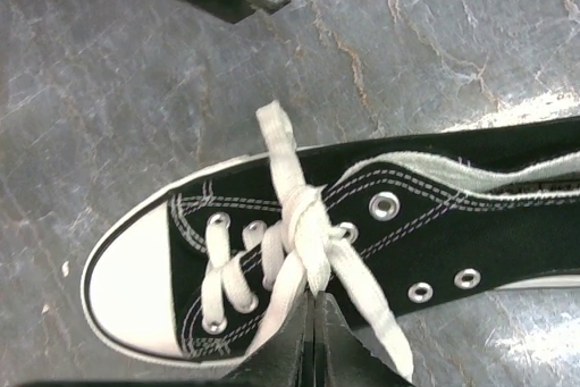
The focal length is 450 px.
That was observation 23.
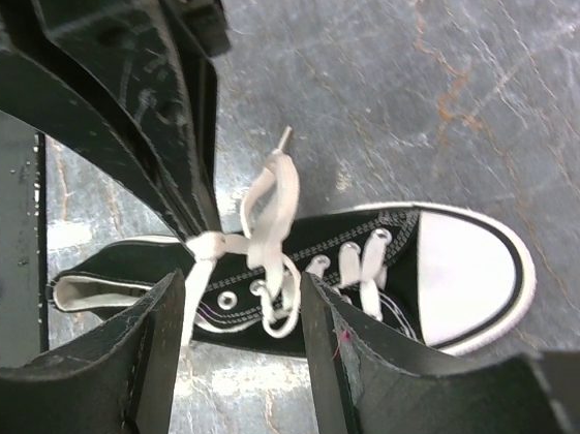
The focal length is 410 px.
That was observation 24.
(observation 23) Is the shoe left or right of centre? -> right
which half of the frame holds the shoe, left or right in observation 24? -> right
